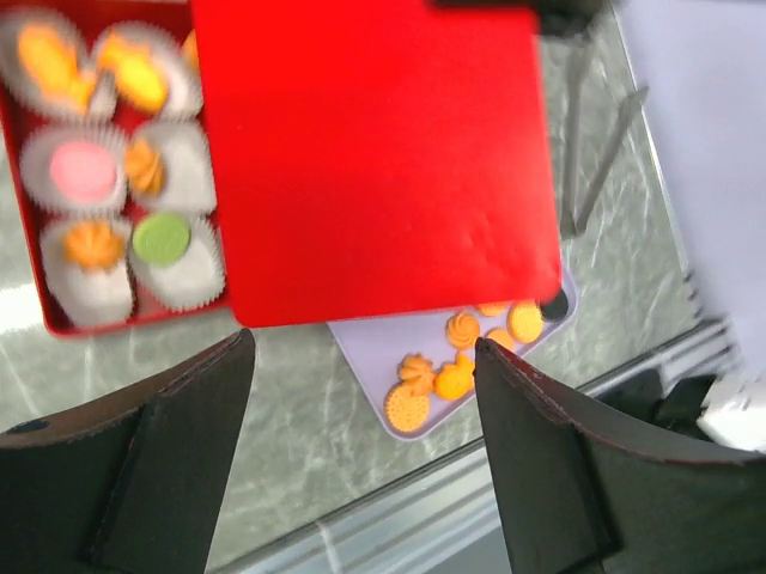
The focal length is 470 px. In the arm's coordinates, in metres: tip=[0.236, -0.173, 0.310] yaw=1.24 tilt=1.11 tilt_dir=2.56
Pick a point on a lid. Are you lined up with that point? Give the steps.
Lid: at (376, 130)
Going straight down, the gripper lands at: (226, 357)
Offset right in the image ≈ 0.043 m
Offset up in the image ≈ 0.122 m
Image right, in the arm's axes = (cos(yaw), sin(yaw)) = (cos(1.24), sin(1.24)) = (0.325, 0.946)
Image up, in the arm's axes = (-sin(yaw), cos(yaw)) = (-0.946, 0.325)
Move = offset right × image right + offset up × image up = 0.043 × (0.325, 0.946) + 0.122 × (-0.946, 0.325) = (-0.101, 0.080) m
New position = tip + move = (0.236, -0.173) + (-0.101, 0.080) = (0.135, -0.093) m
Distance to move = √((-0.101)² + 0.080²) = 0.129 m
Lined up (within 0.02 m)? 0.129 ≥ 0.02, so no
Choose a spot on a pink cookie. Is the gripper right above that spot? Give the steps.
Pink cookie: at (84, 170)
Going straight down, the gripper lands at: (226, 357)
Offset right in the image ≈ -0.121 m
Offset up in the image ≈ 0.146 m
Image right, in the arm's axes = (cos(yaw), sin(yaw)) = (cos(1.24), sin(1.24)) = (0.325, 0.946)
Image up, in the arm's axes = (-sin(yaw), cos(yaw)) = (-0.946, 0.325)
Move = offset right × image right + offset up × image up = -0.121 × (0.325, 0.946) + 0.146 × (-0.946, 0.325) = (-0.177, -0.067) m
New position = tip + move = (0.236, -0.173) + (-0.177, -0.067) = (0.059, -0.240) m
Distance to move = √((-0.177)² + (-0.067)²) = 0.189 m
Lined up (within 0.02 m)? 0.189 ≥ 0.02, so no
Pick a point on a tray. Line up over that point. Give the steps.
Tray: at (374, 343)
Going straight down, the gripper lands at: (226, 357)
Offset right in the image ≈ 0.141 m
Offset up in the image ≈ 0.017 m
Image right, in the arm's axes = (cos(yaw), sin(yaw)) = (cos(1.24), sin(1.24)) = (0.325, 0.946)
Image up, in the arm's axes = (-sin(yaw), cos(yaw)) = (-0.946, 0.325)
Move = offset right × image right + offset up × image up = 0.141 × (0.325, 0.946) + 0.017 × (-0.946, 0.325) = (0.030, 0.139) m
New position = tip + move = (0.236, -0.173) + (0.030, 0.139) = (0.266, -0.034) m
Distance to move = √(0.030² + 0.139²) = 0.142 m
Lined up before the move (within 0.02 m)? 0.142 ≥ 0.02, so no
